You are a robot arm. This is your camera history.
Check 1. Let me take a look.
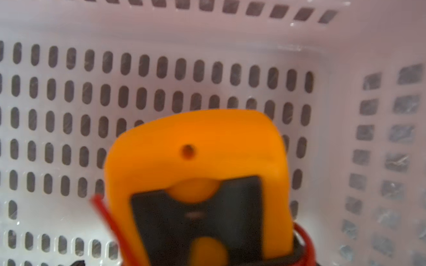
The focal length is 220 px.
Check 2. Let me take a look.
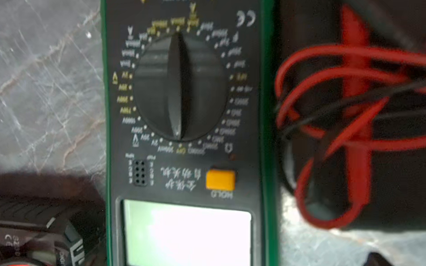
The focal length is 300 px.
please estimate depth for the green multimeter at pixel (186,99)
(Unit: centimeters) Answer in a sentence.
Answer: The camera depth at the green multimeter at pixel (186,99) is 13.2cm.
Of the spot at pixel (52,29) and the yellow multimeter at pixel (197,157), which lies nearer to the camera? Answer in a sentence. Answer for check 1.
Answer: Of the yellow multimeter at pixel (197,157) and the spot at pixel (52,29), the one nearer the lens is the yellow multimeter at pixel (197,157).
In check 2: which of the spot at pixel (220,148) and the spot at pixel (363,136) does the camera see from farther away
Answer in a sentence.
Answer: Comparing the spot at pixel (220,148) with the spot at pixel (363,136), the object at greater depth is the spot at pixel (220,148).
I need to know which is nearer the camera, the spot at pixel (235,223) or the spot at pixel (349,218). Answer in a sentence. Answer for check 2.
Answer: Between the spot at pixel (235,223) and the spot at pixel (349,218), the one closer to the camera is the spot at pixel (349,218).
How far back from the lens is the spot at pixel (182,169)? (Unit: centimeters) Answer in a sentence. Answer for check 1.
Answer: Looking through the camera, the spot at pixel (182,169) is about 6.9cm away.
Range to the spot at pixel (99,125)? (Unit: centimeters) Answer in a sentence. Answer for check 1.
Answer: The distance from the camera to the spot at pixel (99,125) comes out to 12.5cm.
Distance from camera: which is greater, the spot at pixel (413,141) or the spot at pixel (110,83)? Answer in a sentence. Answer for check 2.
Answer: Of the spot at pixel (413,141) and the spot at pixel (110,83), the camera is farther from the spot at pixel (110,83).
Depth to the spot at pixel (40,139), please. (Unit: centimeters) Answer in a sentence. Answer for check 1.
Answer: The spot at pixel (40,139) appears at a camera distance of 12.2cm.
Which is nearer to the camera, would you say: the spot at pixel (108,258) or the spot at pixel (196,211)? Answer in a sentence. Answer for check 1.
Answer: Between the spot at pixel (108,258) and the spot at pixel (196,211), the one that comes first in depth is the spot at pixel (196,211).
